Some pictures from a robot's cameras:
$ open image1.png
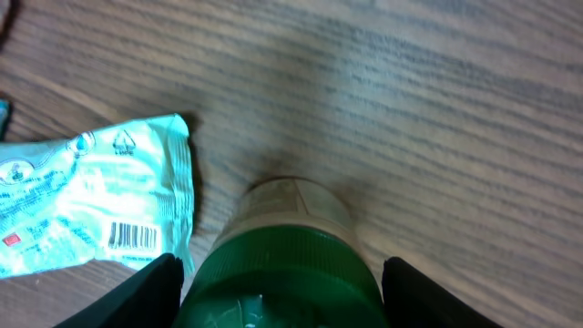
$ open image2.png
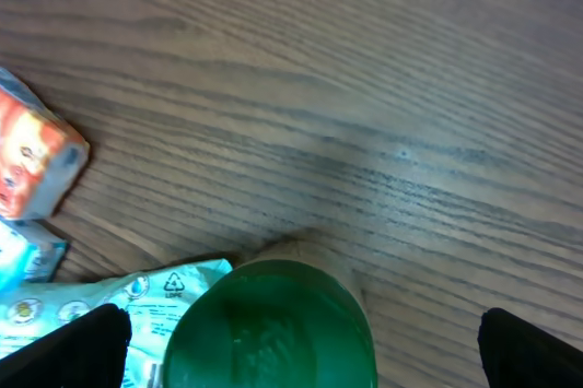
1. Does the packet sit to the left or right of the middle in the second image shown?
left
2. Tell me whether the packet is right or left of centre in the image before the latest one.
left
